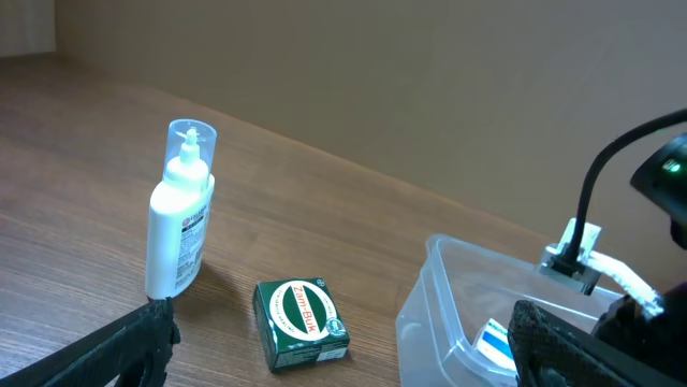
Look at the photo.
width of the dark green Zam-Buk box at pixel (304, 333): 6.3 centimetres
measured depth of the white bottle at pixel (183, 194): 22.9 centimetres
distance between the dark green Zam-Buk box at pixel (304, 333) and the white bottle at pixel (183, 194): 13.2 centimetres
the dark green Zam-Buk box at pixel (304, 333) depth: 25.9 centimetres
